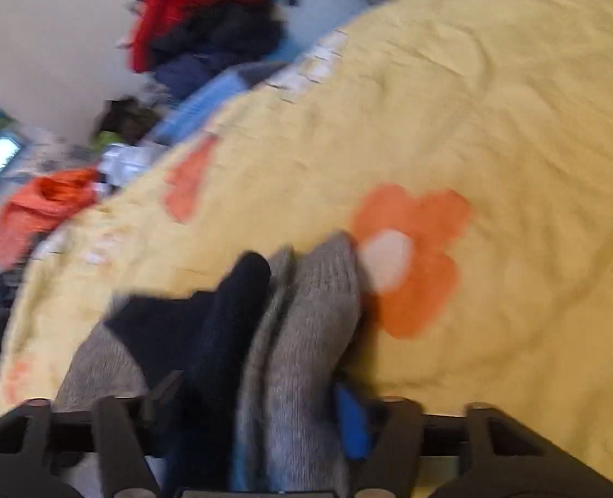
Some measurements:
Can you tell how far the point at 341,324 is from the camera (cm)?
The camera is 15.4 cm from the point at 341,324.
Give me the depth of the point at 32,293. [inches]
I'd estimate 24.2 in.
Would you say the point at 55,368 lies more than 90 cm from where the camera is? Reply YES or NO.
NO.
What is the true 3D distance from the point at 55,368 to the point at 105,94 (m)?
Approximately 2.672 m.
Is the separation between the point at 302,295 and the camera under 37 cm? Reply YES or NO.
YES.
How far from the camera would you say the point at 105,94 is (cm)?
Looks like 250.5 cm.
